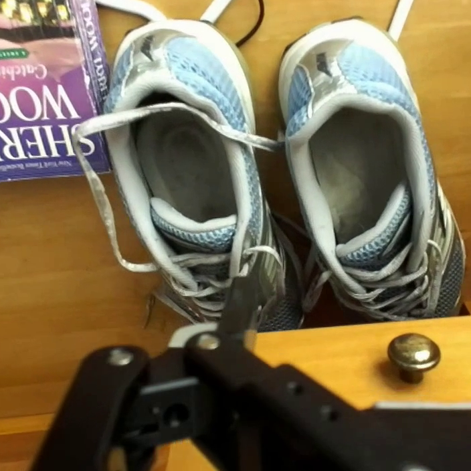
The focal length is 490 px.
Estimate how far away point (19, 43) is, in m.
0.27
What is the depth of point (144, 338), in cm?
44.0
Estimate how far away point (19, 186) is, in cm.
35.6
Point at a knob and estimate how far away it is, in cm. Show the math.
Pixel: (413, 350)
Edges: (395, 338), (427, 370)
Size in pixels = √((427 − 395)² + (370 − 338)²) = 45 px
True size ≈ 1.9 cm
Depth = focal length × true size / size in pixels = 490 × 1.9 / 45 = 20.7 cm
